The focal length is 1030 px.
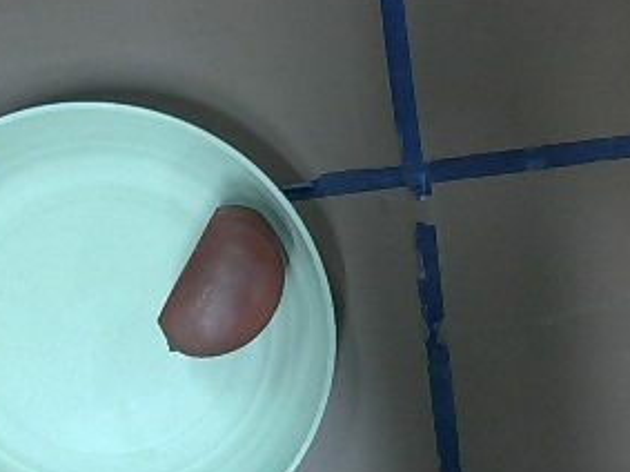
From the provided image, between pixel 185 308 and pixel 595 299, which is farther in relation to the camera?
pixel 595 299

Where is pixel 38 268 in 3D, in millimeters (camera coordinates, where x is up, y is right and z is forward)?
(-14, -119, 449)

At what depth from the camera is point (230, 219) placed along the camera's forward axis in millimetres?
419

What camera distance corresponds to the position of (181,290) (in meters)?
0.416

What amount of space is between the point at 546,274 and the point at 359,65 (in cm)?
12.5

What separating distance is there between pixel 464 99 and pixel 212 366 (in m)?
0.161

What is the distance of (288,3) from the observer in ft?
1.439

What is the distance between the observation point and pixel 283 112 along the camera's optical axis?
44.6 cm

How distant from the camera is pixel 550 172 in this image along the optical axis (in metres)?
0.452

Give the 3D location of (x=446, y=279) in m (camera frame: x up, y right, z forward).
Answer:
(-0.019, 0.058, 0.459)

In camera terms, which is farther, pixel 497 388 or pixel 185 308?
pixel 497 388

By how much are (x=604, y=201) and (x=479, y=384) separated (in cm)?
9.9

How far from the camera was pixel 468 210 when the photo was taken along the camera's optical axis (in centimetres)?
45.4

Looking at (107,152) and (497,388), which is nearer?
(107,152)

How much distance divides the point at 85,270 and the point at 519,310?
192mm

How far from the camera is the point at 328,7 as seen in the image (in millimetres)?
439

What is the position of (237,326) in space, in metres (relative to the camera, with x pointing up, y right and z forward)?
(-0.036, -0.031, 0.416)

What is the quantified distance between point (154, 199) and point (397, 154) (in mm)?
107

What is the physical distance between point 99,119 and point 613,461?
0.276 meters

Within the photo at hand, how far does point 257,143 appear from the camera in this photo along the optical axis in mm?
448

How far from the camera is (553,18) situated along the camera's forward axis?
44.1 centimetres
